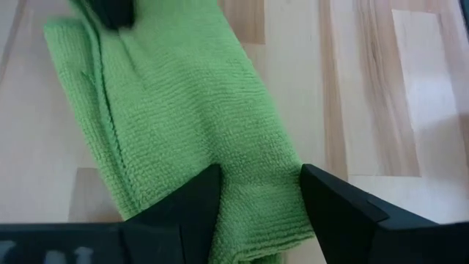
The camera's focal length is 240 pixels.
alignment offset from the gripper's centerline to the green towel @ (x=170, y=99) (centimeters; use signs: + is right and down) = -4.1, -3.3
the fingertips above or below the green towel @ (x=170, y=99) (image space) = below
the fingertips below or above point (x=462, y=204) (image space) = above
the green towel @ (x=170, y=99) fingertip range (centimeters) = 5.5
